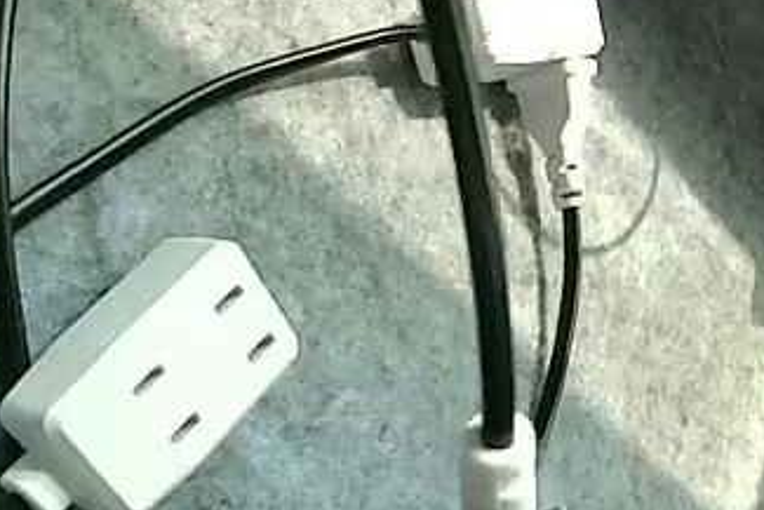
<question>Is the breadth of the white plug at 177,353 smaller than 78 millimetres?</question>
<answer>Yes.</answer>
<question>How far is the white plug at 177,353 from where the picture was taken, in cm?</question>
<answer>About 19.5 centimetres.</answer>
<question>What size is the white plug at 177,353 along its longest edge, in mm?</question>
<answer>About 58 millimetres.</answer>
